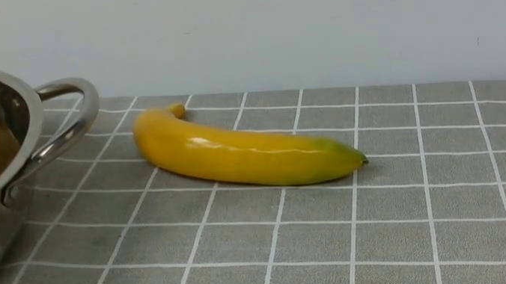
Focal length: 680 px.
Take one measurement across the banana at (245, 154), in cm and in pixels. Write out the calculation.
Actual span ≈ 16.2 cm
Edge pixels: (132, 128), (344, 177)
Span in the image = sqrt((344 - 132)^2 + (177 - 128)^2) = 218 px
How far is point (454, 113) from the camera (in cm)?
54.2
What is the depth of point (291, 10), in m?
0.558
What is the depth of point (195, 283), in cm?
37.9
